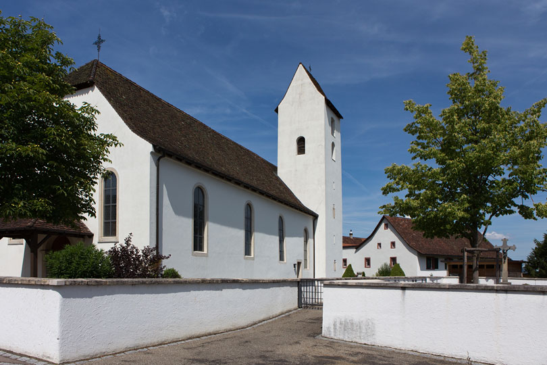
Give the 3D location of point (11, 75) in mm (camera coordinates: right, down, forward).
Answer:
(-6731, -2746, 11828)

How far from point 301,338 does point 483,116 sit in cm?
1245

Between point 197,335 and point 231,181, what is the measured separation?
10.6 m

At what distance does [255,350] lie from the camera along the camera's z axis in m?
10.3

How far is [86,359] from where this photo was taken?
877 cm

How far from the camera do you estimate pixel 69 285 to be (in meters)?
8.52

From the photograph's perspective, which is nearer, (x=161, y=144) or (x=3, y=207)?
(x=3, y=207)

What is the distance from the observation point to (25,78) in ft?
39.6

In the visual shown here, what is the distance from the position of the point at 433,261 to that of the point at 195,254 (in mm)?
37774

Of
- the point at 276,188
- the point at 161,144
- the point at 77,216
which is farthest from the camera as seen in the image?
the point at 276,188

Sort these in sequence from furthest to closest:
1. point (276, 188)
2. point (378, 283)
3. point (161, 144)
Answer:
point (276, 188), point (161, 144), point (378, 283)

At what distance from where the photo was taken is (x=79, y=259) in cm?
1199

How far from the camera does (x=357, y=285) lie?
11758 millimetres

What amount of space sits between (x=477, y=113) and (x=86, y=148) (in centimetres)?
1534

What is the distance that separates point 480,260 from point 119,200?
36325 mm

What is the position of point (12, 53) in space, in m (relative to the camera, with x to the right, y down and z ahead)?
(-7.01, -3.46, 12.39)

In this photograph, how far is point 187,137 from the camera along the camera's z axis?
22.1 meters

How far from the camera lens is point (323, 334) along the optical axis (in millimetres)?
12188

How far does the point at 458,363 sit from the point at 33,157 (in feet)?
37.0

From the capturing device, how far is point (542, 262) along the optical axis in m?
40.5

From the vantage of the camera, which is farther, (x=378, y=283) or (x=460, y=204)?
(x=460, y=204)

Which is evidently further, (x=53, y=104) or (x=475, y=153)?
(x=475, y=153)

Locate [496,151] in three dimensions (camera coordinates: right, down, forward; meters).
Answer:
(8.72, -1.20, 18.02)
